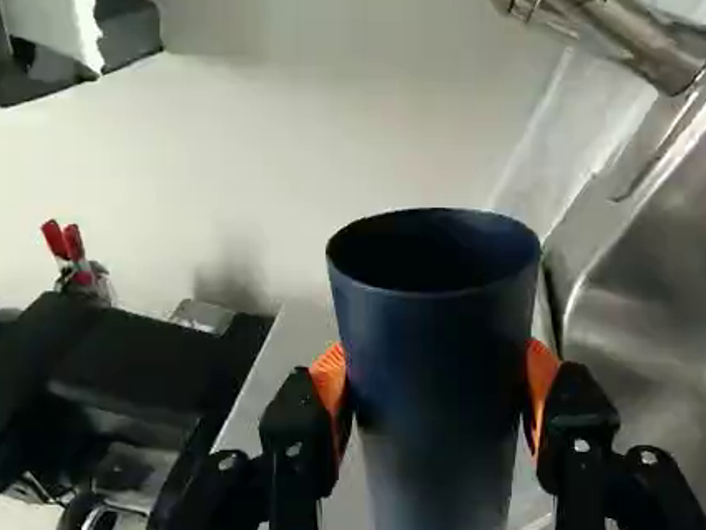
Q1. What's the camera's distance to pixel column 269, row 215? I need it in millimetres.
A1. About 646 mm.

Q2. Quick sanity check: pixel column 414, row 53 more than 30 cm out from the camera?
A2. Yes

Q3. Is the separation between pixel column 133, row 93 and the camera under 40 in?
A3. Yes

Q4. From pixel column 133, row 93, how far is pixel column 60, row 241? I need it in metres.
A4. They're about 0.22 m apart.

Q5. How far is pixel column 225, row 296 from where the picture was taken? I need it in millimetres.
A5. Looks like 798 mm.

